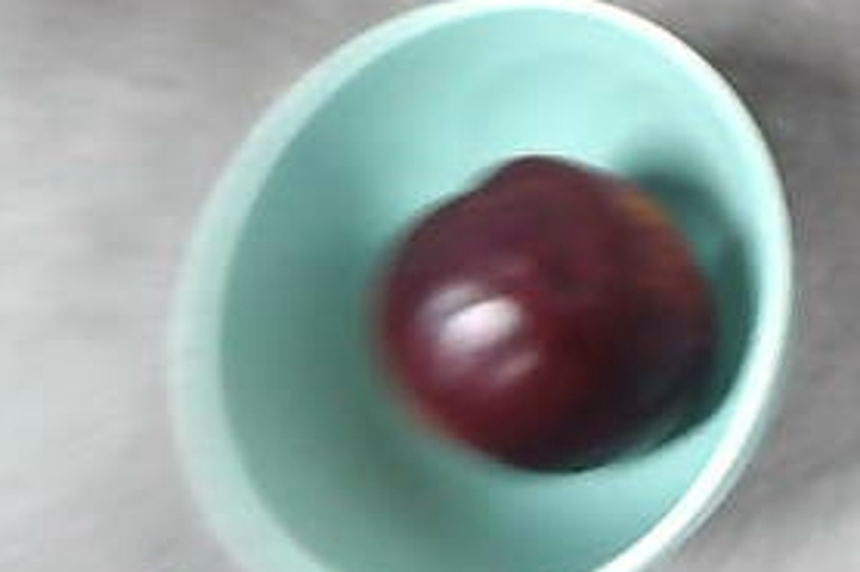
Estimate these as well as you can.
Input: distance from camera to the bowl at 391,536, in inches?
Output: 10.4in
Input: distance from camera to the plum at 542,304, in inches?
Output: 9.4in
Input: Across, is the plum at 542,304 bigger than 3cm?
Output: yes
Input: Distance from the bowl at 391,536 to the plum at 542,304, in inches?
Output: 2.3in
